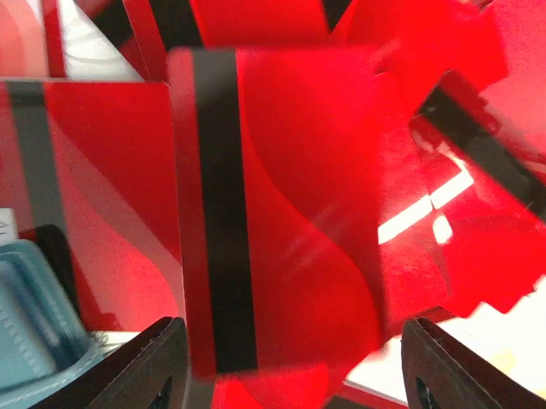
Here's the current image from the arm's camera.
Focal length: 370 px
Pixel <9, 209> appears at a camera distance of twelve centimetres.
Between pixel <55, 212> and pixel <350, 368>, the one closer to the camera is pixel <55, 212>.
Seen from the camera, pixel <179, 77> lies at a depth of ten centimetres.
